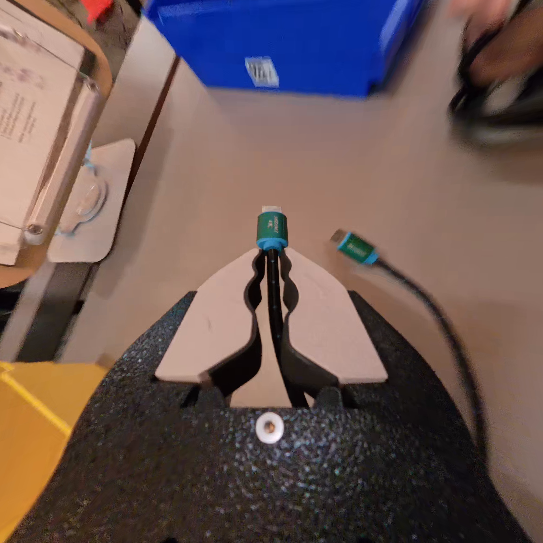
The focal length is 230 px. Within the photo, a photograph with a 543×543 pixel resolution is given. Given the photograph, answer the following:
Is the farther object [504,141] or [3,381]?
[3,381]

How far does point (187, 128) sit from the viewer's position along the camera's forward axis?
364mm

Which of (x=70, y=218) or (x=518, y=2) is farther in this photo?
(x=70, y=218)

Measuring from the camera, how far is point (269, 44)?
0.245 meters

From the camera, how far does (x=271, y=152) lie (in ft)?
0.968

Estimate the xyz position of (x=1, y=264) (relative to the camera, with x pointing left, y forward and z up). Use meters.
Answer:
(0.289, 0.244, 0.008)

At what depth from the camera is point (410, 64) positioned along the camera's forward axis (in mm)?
252

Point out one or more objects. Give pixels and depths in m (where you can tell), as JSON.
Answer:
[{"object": "blue bin", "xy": [279, 41], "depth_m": 0.236}, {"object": "green HDMI plug", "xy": [272, 229], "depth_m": 0.142}, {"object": "beige table", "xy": [381, 182], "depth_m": 0.236}, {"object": "yellow bin", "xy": [32, 411]}]

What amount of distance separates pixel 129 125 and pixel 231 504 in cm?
55.8

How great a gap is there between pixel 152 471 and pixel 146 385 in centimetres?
2.2

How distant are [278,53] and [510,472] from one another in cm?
42.3

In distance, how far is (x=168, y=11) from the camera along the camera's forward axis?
25.8cm

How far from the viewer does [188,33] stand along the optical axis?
27.5 cm

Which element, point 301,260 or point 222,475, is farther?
point 301,260

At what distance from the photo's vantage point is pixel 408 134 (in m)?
0.237

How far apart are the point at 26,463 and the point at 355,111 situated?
568 millimetres

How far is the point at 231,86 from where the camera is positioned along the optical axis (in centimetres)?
33.8

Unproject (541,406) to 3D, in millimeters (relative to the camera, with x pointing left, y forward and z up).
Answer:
(-191, 161, -96)
